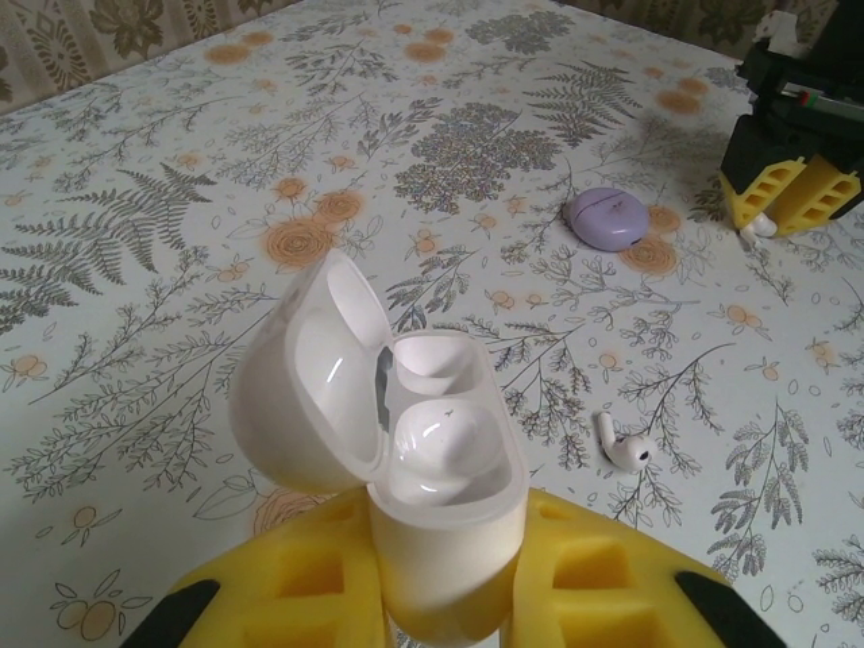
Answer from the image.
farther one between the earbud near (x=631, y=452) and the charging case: The earbud
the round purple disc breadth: 1.9 inches
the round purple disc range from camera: 12.9 inches
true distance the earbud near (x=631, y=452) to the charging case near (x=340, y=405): 7.7 inches
